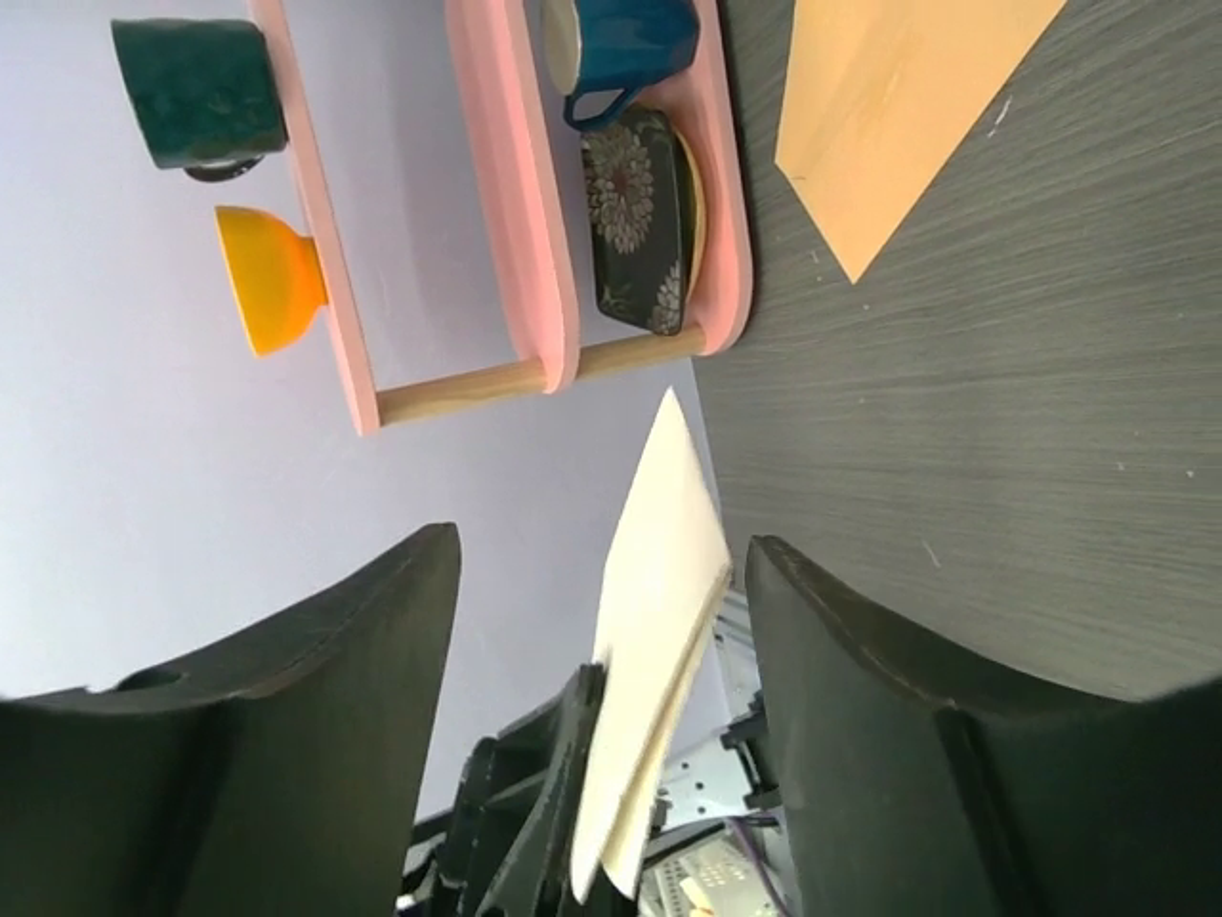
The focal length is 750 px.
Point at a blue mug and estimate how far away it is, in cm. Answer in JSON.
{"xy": [604, 46], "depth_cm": 56.6}
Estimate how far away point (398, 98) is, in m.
0.763
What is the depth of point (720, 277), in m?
0.662
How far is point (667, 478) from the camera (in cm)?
20.0
